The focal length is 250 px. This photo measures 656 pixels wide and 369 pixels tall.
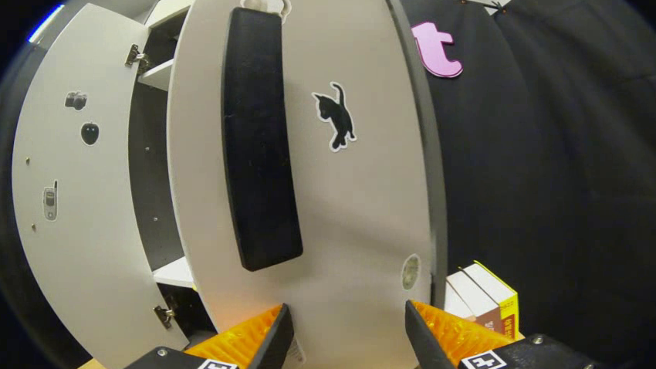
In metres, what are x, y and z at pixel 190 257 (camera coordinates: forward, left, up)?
(0.101, 0.067, -0.039)

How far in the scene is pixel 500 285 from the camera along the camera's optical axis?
30.3 centimetres

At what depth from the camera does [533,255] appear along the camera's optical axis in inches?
24.74

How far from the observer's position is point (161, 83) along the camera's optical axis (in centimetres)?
41.1

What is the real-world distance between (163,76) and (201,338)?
0.64 meters

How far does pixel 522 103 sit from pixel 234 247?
98.9cm

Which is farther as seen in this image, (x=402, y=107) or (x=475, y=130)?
(x=475, y=130)

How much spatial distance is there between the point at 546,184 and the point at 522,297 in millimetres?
502

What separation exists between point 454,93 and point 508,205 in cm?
47.0

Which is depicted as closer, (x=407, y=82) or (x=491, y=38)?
(x=407, y=82)

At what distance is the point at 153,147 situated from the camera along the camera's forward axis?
42.4 cm

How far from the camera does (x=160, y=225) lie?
419 mm

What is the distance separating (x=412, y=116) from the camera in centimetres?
25.3

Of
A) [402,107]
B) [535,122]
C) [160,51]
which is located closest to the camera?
[402,107]

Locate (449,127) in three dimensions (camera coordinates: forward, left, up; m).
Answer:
(0.711, -0.391, 0.212)

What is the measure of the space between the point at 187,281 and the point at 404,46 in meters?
0.51

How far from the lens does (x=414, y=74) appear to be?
253 millimetres

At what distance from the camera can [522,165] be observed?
2.125 feet

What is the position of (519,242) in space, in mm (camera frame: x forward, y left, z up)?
(649, -664, -225)

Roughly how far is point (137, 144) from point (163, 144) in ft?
0.28

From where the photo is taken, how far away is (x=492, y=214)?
67.9 centimetres

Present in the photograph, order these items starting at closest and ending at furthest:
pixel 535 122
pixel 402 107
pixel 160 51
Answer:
pixel 402 107 < pixel 160 51 < pixel 535 122

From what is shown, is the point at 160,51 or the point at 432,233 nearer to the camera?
the point at 432,233
